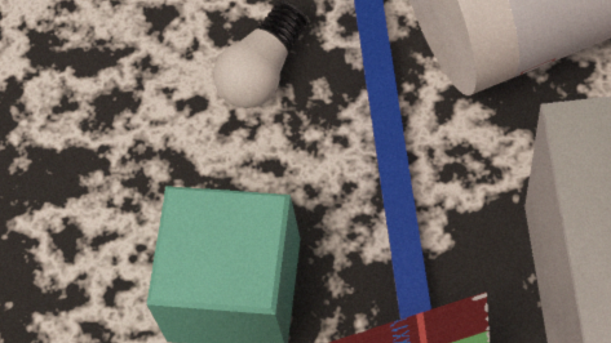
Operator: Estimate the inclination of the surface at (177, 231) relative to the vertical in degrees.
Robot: 90
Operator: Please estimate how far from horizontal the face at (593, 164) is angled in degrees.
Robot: 0
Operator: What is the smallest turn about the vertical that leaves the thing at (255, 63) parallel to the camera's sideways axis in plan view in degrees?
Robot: 56
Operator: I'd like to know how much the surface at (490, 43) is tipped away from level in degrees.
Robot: 64
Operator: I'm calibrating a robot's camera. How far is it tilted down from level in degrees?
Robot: 65
